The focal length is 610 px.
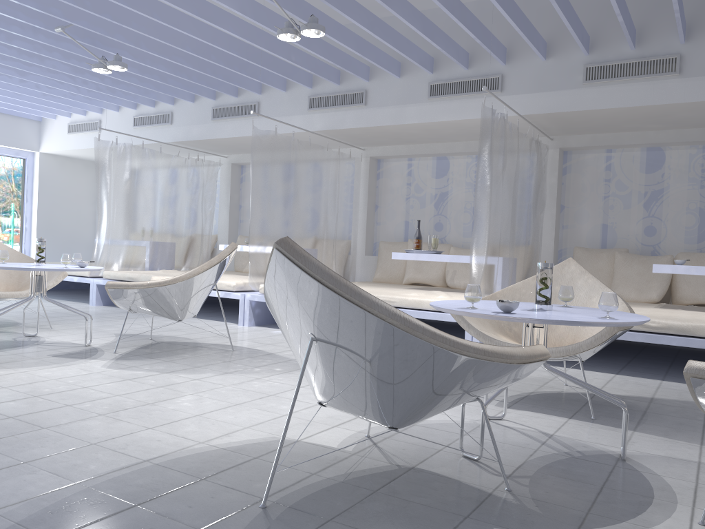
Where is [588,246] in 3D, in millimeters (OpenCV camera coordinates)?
(2387, -178, 6182)

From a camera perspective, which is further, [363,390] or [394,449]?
[394,449]

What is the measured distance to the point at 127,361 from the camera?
371cm

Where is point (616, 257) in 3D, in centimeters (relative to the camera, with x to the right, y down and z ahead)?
(247, -6, 572)

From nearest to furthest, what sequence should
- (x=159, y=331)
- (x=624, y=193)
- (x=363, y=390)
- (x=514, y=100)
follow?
1. (x=363, y=390)
2. (x=159, y=331)
3. (x=514, y=100)
4. (x=624, y=193)

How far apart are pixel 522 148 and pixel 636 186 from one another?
1.41 m

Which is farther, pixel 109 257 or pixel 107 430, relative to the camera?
pixel 109 257

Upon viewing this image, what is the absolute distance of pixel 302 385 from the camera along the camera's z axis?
3.28 metres

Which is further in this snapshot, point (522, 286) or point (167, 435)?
point (522, 286)

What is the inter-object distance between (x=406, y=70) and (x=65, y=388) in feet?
14.2

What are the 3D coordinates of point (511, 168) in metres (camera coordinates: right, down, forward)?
(1.32, -0.79, 5.04)

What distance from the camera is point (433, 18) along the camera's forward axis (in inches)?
228

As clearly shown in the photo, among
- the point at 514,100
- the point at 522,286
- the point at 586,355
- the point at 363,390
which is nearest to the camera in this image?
the point at 363,390

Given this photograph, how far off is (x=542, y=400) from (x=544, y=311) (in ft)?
3.46

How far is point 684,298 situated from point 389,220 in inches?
129

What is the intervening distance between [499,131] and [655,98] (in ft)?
4.16

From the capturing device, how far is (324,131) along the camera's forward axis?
21.4 feet

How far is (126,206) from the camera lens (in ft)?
23.3

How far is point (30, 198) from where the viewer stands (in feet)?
30.0

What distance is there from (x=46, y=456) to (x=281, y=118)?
17.1 ft

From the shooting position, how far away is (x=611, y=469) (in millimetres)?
2164

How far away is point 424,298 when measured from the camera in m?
4.74

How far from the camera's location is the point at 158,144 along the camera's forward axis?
25.7 feet
